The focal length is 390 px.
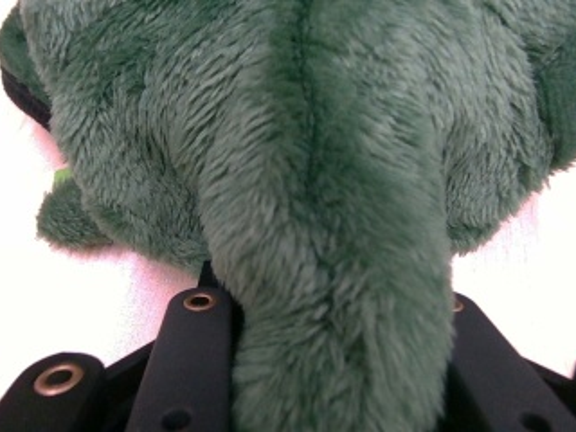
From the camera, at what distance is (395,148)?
0.236 ft

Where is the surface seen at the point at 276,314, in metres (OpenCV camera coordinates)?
(-0.002, 0.017, 0.068)

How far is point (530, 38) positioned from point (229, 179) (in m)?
0.068

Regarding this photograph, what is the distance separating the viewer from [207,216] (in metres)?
0.077

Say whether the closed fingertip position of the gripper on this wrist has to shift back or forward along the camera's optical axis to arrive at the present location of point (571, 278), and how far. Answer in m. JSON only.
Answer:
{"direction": "forward", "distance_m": 0.019}

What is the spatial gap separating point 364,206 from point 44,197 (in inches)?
3.94

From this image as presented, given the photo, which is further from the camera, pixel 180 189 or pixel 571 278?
pixel 571 278

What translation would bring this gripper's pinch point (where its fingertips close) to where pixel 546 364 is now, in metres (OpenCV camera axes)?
(0.072, 0.035, 0.003)

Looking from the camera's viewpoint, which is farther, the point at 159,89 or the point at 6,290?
the point at 6,290

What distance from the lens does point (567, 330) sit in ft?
0.416

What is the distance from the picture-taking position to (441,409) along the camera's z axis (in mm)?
63

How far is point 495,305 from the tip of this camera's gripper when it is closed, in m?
0.067

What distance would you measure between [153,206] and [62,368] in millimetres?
38

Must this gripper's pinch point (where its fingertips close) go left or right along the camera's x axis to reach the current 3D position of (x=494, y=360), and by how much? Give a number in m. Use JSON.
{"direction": "right", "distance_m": 0.031}

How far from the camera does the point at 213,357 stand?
0.210 feet

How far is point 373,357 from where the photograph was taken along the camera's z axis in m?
0.062

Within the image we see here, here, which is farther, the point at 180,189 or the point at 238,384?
the point at 180,189

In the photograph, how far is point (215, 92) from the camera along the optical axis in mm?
75

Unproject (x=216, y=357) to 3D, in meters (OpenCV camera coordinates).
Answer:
(-0.012, 0.023, 0.064)

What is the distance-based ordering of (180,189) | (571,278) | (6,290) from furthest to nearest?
(571,278)
(6,290)
(180,189)

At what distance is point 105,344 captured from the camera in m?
0.105

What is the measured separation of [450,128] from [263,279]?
0.049 meters

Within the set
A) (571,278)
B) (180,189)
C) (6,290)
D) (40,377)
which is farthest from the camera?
(571,278)

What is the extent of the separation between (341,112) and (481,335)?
0.157ft

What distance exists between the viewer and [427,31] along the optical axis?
77mm

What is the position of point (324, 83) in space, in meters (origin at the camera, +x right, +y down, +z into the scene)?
(0.007, -0.024, 0.072)

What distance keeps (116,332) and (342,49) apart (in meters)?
0.093
